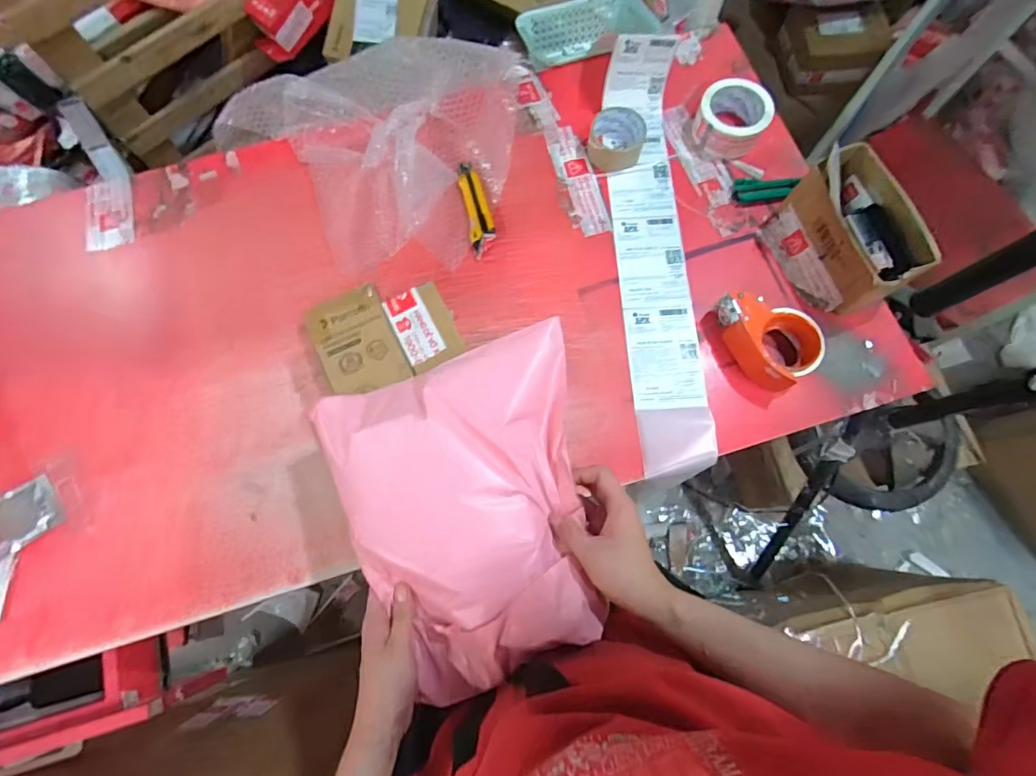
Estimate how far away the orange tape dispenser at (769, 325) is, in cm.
66.2
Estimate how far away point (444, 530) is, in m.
0.487
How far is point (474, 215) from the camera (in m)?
0.744
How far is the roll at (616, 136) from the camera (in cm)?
76.2
